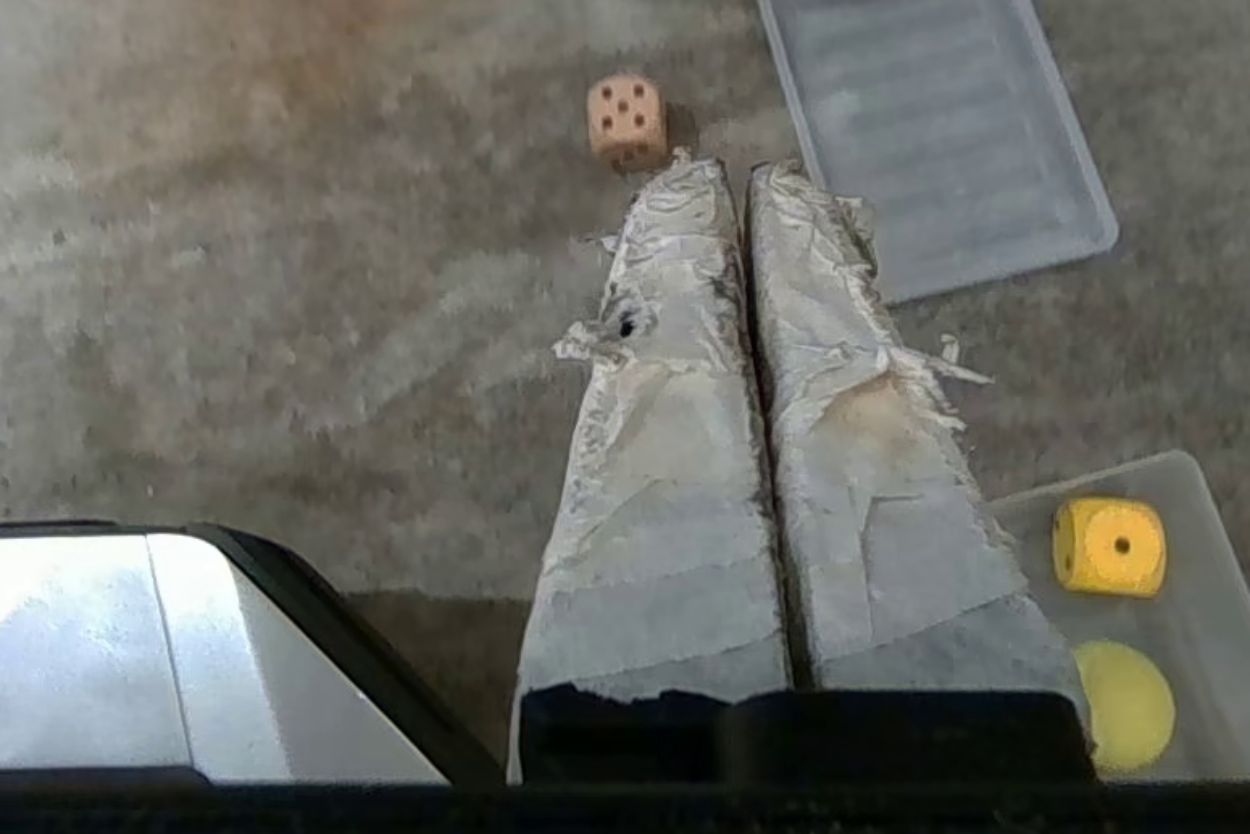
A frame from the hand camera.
From the image, the width of the beige die at (628, 118) is estimated at 0.05 metres.
Along the camera's viewing axis, the tennis ball is 0.55 metres out.
Looking at the flat ribbed lid panel and the yellow die at (1108, 549), what sits nearer the lens is the yellow die.
Measured from the camera, the beige die at (628, 118) is 0.69 metres away.
